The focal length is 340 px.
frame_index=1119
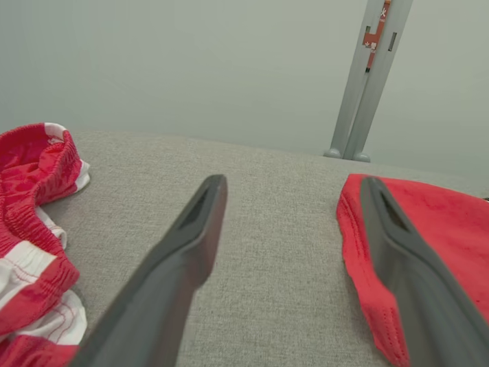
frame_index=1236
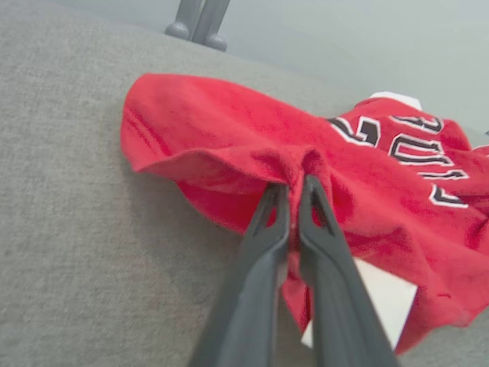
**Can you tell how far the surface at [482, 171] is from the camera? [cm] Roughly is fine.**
~25cm

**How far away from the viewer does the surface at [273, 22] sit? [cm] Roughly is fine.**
~60cm

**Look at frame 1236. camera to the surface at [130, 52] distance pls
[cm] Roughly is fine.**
~26cm

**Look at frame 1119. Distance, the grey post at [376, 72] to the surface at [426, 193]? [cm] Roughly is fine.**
~44cm

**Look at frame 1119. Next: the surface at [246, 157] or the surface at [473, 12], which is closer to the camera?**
the surface at [246, 157]

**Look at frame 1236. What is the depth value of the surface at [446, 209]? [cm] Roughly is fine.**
~22cm

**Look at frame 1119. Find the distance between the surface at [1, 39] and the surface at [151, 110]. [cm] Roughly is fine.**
~30cm

